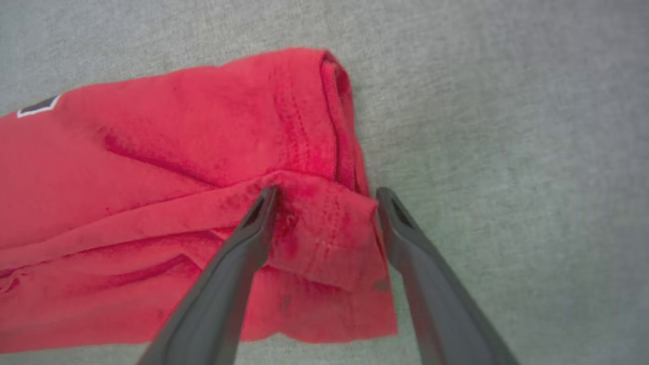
1. Camera distance of point (200, 191) (cm)?
11.5 cm.
2. distance camera the garment near (152, 167)
(Unit: cm)
11.8 cm.
3. From this vantage point, how far off is point (579, 109) (cm)?
9.3 cm.
4. Along the viewing direction, how far away is point (531, 178) (cm)?
9.8 cm.
5. How far away does point (582, 234) sit from the point where this was shot (cm)?
9.5 cm.
